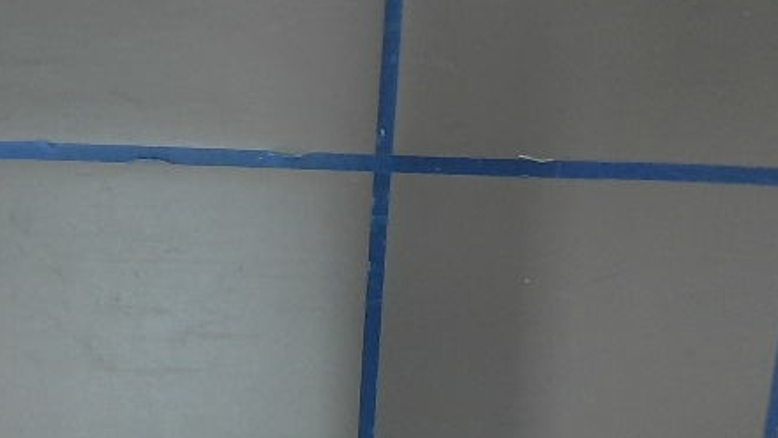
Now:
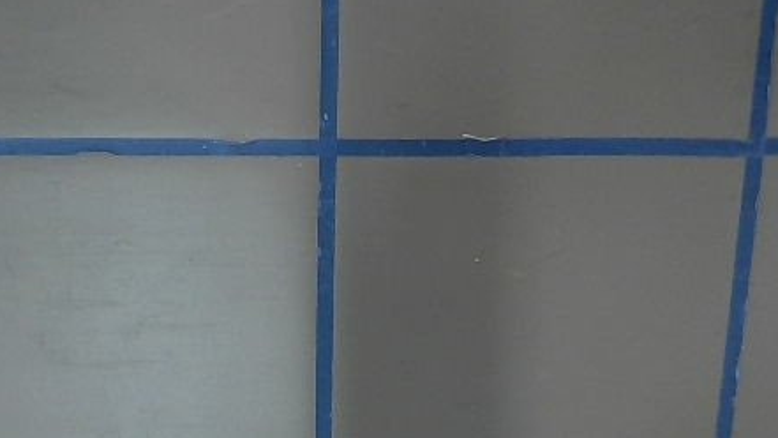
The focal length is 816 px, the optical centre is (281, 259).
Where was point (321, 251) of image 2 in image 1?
[372, 266]
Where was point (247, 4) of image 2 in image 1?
[309, 18]
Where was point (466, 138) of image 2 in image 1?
[522, 159]
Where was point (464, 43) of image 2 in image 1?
[525, 64]
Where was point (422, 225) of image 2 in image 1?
[474, 244]
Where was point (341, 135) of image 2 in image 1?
[397, 151]
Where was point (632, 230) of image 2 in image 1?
[685, 256]
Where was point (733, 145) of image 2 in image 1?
out of view
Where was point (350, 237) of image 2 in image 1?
[401, 253]
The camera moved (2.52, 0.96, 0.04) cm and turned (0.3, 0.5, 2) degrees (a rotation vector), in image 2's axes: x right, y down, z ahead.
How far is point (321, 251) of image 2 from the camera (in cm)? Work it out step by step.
Same point in image 1: (372, 266)
Lens distortion: small
Without the rotation = (372, 266) rotated by (-0.3, -0.5, -2) degrees = (365, 267)
Shift in x = 365 − 321 = 44 px
Pixels from centre = 365 − 281 = 84 px
Depth = (focal length × move right − pixels from centre × move ahead) / shift = (816 × 2.52 − 84 × 0.04) / 44 = (2056.32 − 3.36) / 44 = 2052.96 / 44 = 46.7 cm
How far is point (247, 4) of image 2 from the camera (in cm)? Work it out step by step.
Same point in image 1: (309, 18)
Lens distortion: small
Without the rotation = (309, 18) rotated by (-0.3, -0.5, -2) degrees = (293, 22)
Shift in x = 293 − 247 = 46 px
Pixels from centre = 293 − 281 = 12 px
Depth = (focal length × move right − pixels from centre × move ahead) / shift = (816 × 2.52 − 12 × 0.04) / 46 = (2056.32 − 0.48) / 46 = 2055.84 / 46 = 44.7 cm
